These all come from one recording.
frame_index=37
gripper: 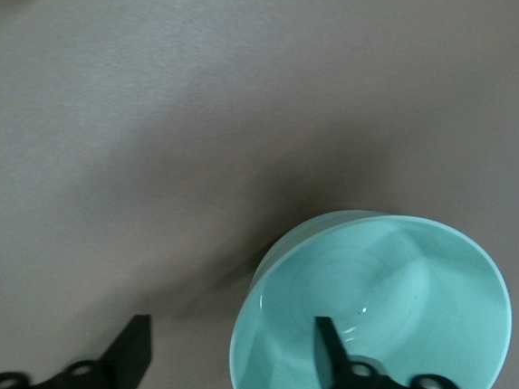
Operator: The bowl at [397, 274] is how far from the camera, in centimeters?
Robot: From where the picture was taken, the bowl at [397, 274] is about 18.7 centimetres away.
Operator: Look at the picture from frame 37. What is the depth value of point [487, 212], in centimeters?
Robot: Looking through the camera, point [487, 212] is about 18.3 centimetres away.
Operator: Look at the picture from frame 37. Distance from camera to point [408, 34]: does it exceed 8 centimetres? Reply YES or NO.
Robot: YES
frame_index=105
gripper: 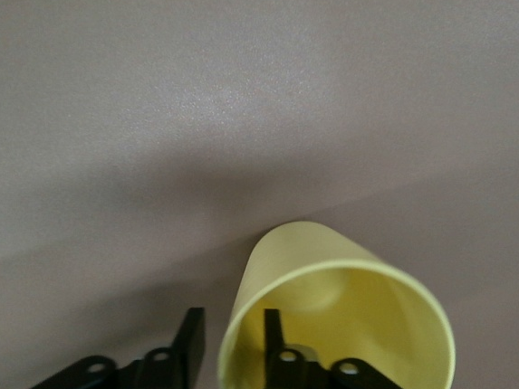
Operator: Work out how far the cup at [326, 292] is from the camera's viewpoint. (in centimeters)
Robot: The photo places the cup at [326, 292] at a depth of 19.1 centimetres.
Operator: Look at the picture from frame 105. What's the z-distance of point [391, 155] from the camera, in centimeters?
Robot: The range from the camera to point [391, 155] is 18.9 centimetres.
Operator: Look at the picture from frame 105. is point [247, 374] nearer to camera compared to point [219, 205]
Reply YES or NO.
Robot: YES
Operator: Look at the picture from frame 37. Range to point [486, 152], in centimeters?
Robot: Measured from the camera, point [486, 152] is 17.4 centimetres away.
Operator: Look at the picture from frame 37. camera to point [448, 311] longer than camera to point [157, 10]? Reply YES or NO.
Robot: YES
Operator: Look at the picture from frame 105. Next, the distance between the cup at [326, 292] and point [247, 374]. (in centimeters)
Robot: The distance separating the cup at [326, 292] and point [247, 374] is roughly 6.9 centimetres.
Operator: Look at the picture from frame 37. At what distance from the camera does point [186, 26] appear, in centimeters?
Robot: Looking through the camera, point [186, 26] is about 14.4 centimetres away.
